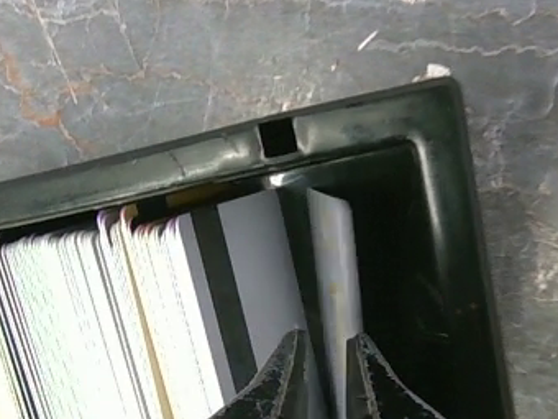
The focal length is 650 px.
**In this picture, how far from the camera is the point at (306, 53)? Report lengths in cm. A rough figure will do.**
20 centimeters

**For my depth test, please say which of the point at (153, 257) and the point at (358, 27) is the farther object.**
the point at (358, 27)

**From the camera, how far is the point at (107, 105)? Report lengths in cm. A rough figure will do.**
23 centimeters

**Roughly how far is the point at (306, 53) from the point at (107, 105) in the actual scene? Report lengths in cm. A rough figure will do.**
7 centimeters

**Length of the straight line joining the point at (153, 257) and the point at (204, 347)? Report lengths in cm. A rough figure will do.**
3 centimeters

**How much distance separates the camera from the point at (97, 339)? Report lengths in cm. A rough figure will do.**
18 centimeters

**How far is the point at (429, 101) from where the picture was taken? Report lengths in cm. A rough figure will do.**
12 centimeters

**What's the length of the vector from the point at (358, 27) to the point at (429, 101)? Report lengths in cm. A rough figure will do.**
9 centimeters

